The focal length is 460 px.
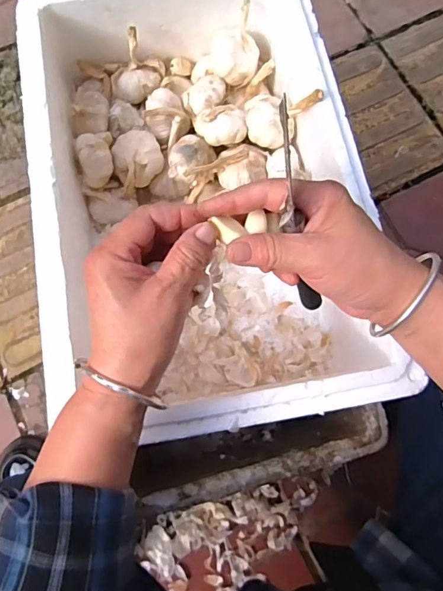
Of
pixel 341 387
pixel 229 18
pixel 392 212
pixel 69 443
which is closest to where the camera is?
pixel 69 443

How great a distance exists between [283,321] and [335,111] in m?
0.228

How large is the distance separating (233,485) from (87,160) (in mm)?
380

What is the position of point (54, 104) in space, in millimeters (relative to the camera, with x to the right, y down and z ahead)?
(-164, -187, 429)

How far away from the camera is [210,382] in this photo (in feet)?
1.637

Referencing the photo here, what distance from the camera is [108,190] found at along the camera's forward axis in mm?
507

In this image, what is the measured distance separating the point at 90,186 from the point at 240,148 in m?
0.169

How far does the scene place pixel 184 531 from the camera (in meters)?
0.738

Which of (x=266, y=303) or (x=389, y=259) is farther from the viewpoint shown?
(x=266, y=303)

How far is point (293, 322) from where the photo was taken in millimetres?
526

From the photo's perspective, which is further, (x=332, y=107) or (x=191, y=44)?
(x=191, y=44)

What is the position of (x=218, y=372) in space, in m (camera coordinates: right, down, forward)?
(-0.004, 0.080, 0.499)

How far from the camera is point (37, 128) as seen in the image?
15.63 inches

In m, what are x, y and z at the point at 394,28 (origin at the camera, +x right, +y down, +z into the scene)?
(0.363, -0.561, 0.939)

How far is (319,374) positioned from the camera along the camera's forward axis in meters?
0.512

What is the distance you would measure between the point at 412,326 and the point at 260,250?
10.7 cm

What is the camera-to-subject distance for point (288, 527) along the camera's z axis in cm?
75.8

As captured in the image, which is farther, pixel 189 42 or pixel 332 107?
pixel 189 42

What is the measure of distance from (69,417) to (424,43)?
1.034 metres

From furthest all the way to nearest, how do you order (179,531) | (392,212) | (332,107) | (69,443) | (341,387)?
(392,212) > (179,531) > (332,107) > (341,387) > (69,443)

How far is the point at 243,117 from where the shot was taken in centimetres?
48.3

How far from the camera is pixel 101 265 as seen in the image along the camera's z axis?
26.4 centimetres

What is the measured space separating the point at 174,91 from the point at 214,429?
38.1 centimetres
